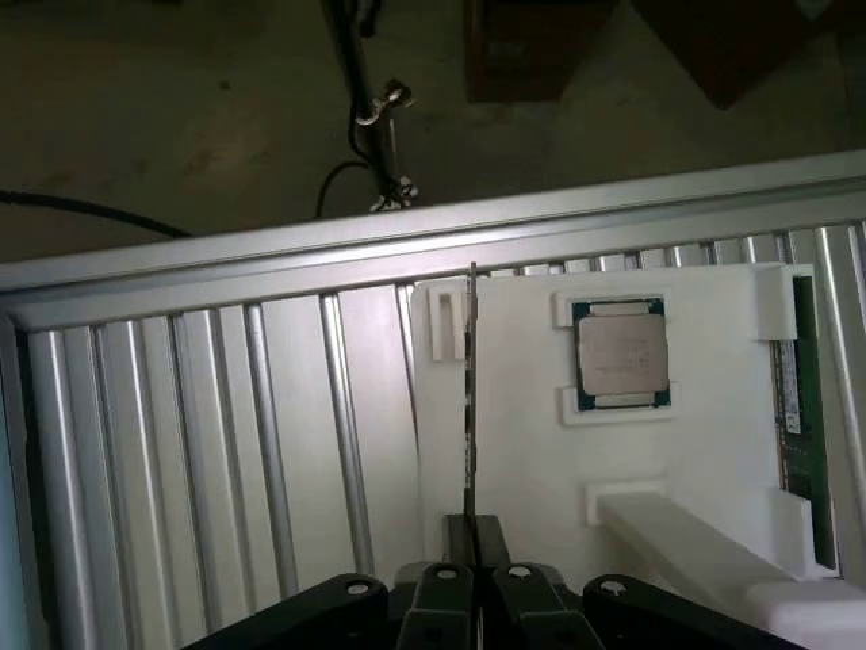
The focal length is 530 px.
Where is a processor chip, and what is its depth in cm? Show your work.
Position in the image: (620, 337)
Endpoints: (618, 303), (624, 407)
Apparent size = sqrt((624 - 618)^2 + (407 - 303)^2) = 104 px
True size ≈ 5.0 cm
Distance = focal length * true size / apparent size = 530 * 5.0 / 104 = 25.5 cm
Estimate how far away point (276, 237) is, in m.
0.274
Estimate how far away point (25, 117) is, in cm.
116.1
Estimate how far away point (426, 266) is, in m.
0.274
